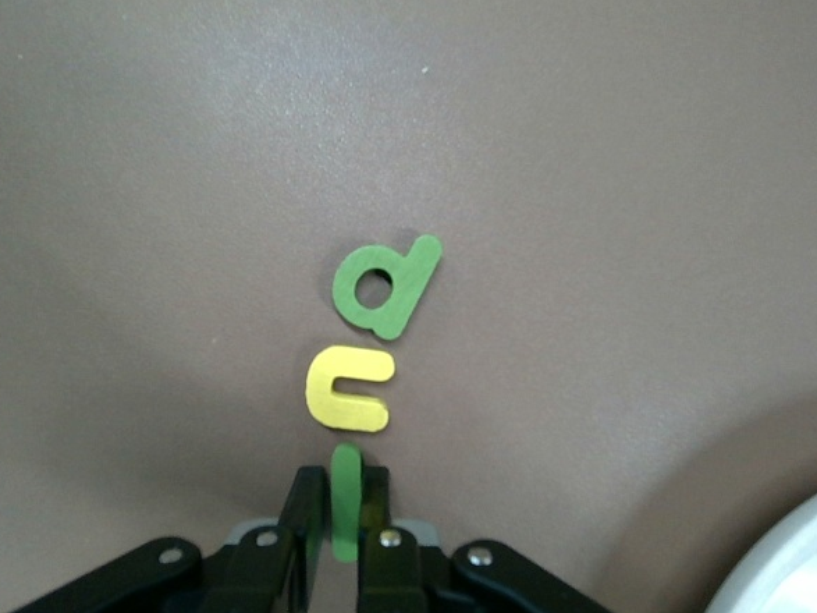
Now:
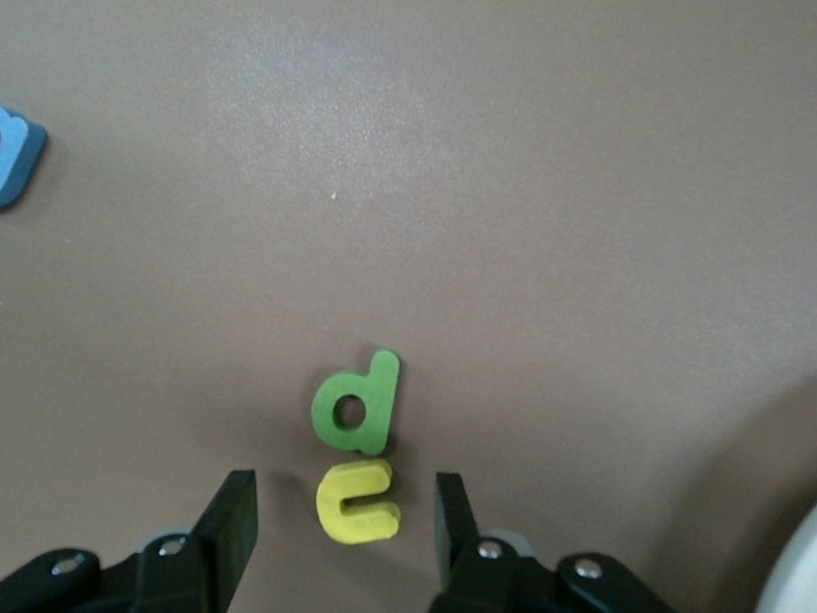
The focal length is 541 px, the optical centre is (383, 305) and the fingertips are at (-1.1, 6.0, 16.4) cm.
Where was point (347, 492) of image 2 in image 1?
[344, 371]
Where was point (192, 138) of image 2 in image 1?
out of view
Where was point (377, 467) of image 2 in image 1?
[384, 354]
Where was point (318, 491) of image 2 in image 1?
[314, 360]
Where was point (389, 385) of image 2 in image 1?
[424, 272]
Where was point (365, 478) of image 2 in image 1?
[367, 362]
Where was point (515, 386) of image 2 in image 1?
[546, 316]
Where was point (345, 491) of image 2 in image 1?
[343, 369]
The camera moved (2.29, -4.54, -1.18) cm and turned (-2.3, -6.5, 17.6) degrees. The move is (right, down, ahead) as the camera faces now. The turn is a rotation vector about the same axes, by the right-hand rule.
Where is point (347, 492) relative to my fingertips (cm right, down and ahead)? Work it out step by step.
Same point in image 1: (344, 371)
Lens distortion: small
With the camera's turn undone = (344, 371) rotated by (2.3, 6.5, -17.6) degrees = (423, 349)
Shift in y = 349 − 492 = -143 px
Pixels from centre = 349 − 305 = 44 px
Depth = (focal length × move down − pixels from centre × move ahead) ÷ shift = (541 × (-4.54) − 44 × (-1.18)) ÷ (-143) = (-2456.14 − (-51.92)) ÷ (-143) = -2404.22 ÷ (-143) = 16.8 cm
Right of the camera = (x − centre x) × depth ÷ focal length = (347 − 383) × 16.8 ÷ 541 = -1.1 cm
Down from the camera = (y − centre y) × depth ÷ focal length = (492 − 305) × 16.8 ÷ 541 = 5.8 cm
Offset = (right, down, depth) − fingertips = (-1.1, 5.8, 16.8) − (-1.1, 6.0, 16.4) = (0.0, -0.2, 0.4) cm
Between the fingers? maybe
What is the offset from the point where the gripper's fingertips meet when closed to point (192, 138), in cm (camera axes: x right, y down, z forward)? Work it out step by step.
Same point in image 1: out of view, so can't triangulate
Estimated depth ≈ 17.2 cm
Right of the camera = (x − centre x) × depth ÷ focal length = (192 − 383) × 17.2 ÷ 541 = -6.1 cm
Down from the camera = (y − centre y) × depth ÷ focal length = (138 − 305) × 17.2 ÷ 541 = -5.3 cm
Offset = (right, down, depth) − fingertips = (-6.1, -5.3, 17.2) − (-1.1, 6.0, 16.4) = (-5.0, -11.3, 0.8) cm
Between the fingers? no
